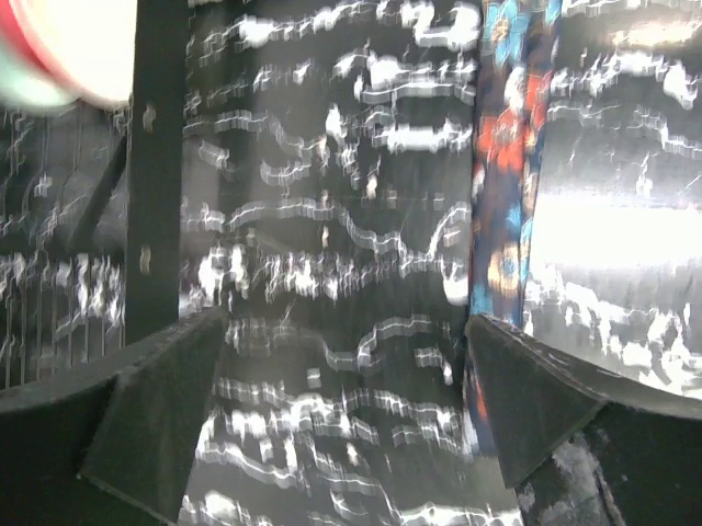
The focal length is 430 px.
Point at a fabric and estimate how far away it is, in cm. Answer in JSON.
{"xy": [520, 30], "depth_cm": 25.9}
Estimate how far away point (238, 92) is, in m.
0.33
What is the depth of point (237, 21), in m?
0.33
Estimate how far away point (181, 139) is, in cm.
31.5
